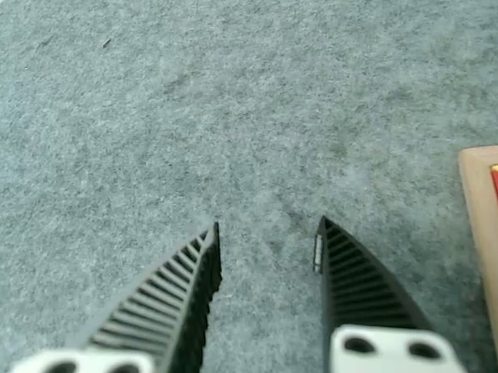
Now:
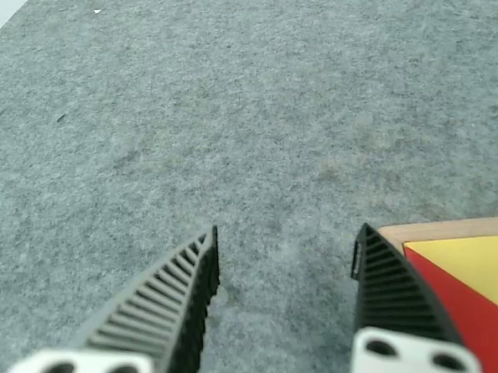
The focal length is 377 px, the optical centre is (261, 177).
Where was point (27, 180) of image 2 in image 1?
[80, 108]
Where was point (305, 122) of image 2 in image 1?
[372, 34]
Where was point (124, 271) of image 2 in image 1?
[182, 197]
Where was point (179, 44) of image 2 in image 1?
out of view
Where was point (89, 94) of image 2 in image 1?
[132, 16]
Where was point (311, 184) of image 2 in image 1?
[379, 104]
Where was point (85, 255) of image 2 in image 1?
[142, 181]
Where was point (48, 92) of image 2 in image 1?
[91, 17]
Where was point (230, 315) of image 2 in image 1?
[293, 241]
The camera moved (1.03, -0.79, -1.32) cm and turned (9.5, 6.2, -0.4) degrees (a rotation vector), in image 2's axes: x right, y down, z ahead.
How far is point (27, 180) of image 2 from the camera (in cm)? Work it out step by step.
Same point in image 1: (80, 108)
Lens distortion: small
Without the rotation = (80, 108) rotated by (-9.5, -6.2, 0.4) degrees = (31, 168)
Disparity in y = 168 - 180 = -12 px
Pixels from centre = 168 - 177 = -9 px
Depth = (focal length · move down - pixels from centre · move ahead) / disparity = (377 · (-0.79) - (-9) · (-1.32)) / (-12) = (-297.83 - 11.88) / (-12) = -309.71 / (-12) = 25.8 cm
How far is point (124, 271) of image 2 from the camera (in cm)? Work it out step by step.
Same point in image 1: (182, 197)
Lens distortion: small
Without the rotation = (182, 197) rotated by (-9.5, -6.2, 0.4) degrees = (135, 262)
Disparity in x = 135 - 124 = 11 px
Pixels from centre = 135 - 261 = -126 px
Depth = (focal length · move right - pixels from centre · move ahead) / disparity = (377 · 1.03 - (-126) · (-1.32)) / 11 = (388.31 - 166.32) / 11 = 221.99 / 11 = 20.2 cm
